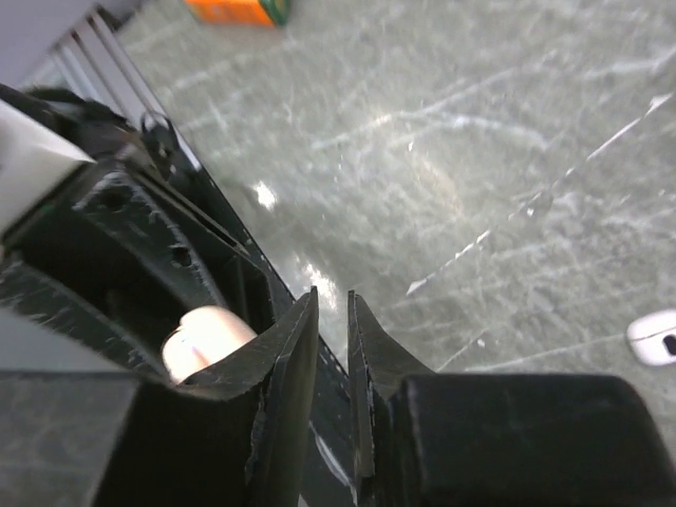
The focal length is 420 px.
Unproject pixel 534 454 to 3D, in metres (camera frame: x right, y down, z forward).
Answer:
(0.014, 0.015, 0.030)

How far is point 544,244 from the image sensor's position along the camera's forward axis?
41.7 cm

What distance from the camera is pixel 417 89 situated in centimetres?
45.7

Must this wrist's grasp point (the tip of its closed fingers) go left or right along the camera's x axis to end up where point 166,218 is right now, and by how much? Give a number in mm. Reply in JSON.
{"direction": "left", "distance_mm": 67}

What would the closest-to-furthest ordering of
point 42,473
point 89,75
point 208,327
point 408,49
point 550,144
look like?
1. point 42,473
2. point 208,327
3. point 550,144
4. point 408,49
5. point 89,75

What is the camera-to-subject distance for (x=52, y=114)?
21.8 cm

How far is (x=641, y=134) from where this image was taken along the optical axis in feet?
1.331

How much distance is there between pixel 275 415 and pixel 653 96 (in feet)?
1.627

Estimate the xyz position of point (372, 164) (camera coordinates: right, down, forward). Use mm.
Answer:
(29, -96, 461)

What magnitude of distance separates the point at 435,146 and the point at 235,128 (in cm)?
24.0

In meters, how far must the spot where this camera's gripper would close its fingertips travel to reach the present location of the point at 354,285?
0.306

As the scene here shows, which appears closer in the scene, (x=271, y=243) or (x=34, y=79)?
(x=271, y=243)

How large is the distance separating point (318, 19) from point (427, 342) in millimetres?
393

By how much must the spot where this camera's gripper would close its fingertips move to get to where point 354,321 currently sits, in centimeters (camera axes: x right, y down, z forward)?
(0.8, 0.0, -3.7)

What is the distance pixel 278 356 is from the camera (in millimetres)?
87

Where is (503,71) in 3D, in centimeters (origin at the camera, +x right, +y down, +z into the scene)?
(16.8, -19.2, 43.9)

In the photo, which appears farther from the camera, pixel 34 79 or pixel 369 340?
pixel 34 79

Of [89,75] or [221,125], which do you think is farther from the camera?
[89,75]

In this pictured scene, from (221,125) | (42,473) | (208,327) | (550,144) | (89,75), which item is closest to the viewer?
(42,473)

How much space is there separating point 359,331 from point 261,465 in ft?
0.153

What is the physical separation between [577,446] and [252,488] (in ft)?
0.176

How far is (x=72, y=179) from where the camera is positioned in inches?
6.69

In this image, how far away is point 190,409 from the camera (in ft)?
0.138

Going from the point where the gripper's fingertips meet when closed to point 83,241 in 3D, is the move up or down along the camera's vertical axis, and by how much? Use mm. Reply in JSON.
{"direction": "up", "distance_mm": 23}

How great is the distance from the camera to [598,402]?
3.2 cm

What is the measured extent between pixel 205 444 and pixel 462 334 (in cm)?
40.7

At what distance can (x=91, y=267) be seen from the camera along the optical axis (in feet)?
0.593
